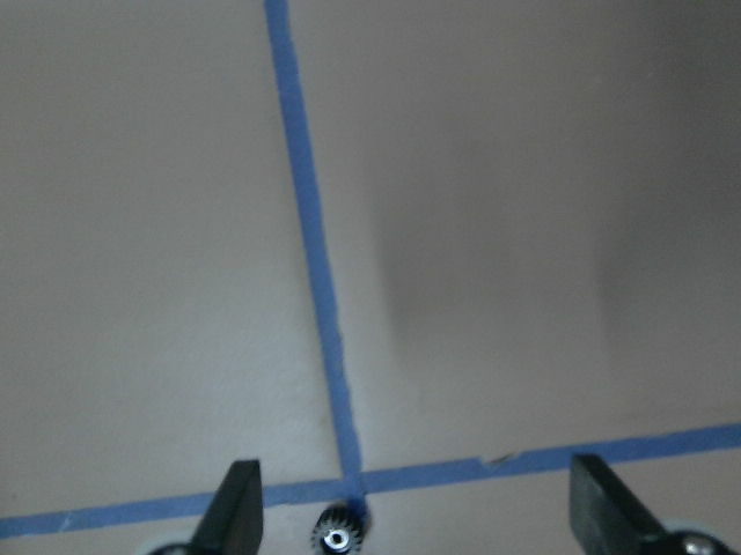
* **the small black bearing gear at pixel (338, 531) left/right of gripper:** left
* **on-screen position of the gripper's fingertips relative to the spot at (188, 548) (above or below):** above
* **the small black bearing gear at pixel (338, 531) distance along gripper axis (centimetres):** 6.5
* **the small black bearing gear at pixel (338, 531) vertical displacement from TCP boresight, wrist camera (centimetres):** down 5.9
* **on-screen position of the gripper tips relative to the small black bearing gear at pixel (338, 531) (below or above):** above
